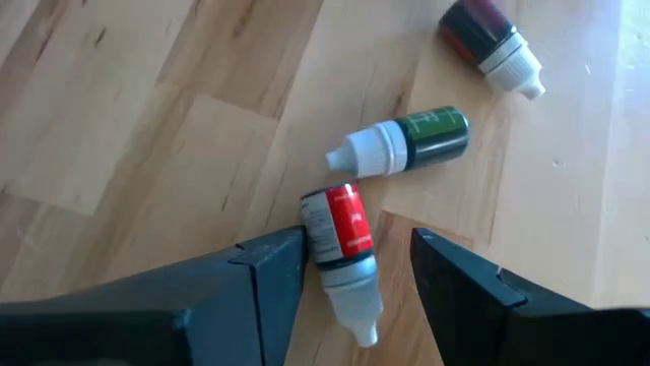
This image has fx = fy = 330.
Q: will need to grip the bottle located at (x=407, y=142), how wide is it
A: 0.6 inches
Q: camera to the bottle located at (x=407, y=142) distance pls
A: 3.8 inches
Q: Can you estimate how long the bottle located at (x=407, y=142) is?
A: 1.7 inches
